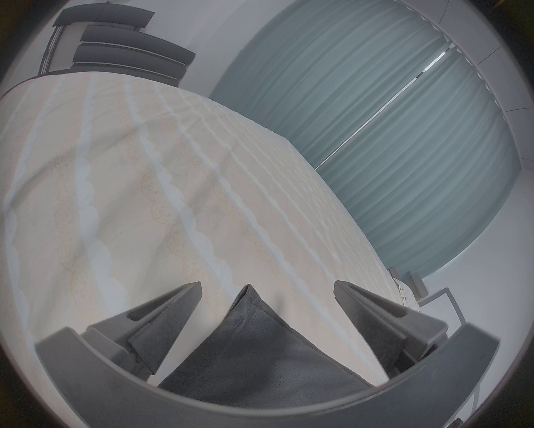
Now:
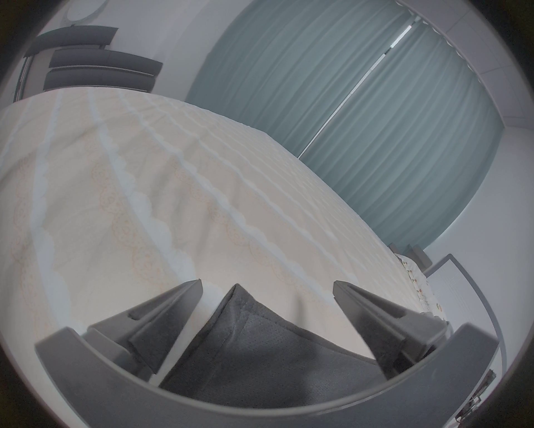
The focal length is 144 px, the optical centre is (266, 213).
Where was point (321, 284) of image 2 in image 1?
[320, 301]
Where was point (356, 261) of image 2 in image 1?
[354, 282]
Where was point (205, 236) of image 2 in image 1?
[238, 251]
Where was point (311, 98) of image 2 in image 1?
[337, 112]
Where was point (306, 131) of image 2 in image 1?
[326, 144]
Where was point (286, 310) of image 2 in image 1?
[291, 317]
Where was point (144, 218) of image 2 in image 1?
[191, 233]
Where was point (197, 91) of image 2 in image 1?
[224, 86]
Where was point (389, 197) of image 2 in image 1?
[397, 222]
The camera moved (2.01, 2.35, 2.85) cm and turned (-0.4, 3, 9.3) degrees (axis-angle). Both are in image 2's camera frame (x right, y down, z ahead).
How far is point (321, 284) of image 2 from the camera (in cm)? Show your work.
Same point in image 1: (320, 301)
Lens distortion: too large to triangulate
Depth by eye ≈ 14.8 cm
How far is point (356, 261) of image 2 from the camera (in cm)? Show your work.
Same point in image 1: (354, 282)
Lens distortion: too large to triangulate
Depth by eye ≈ 26.7 cm
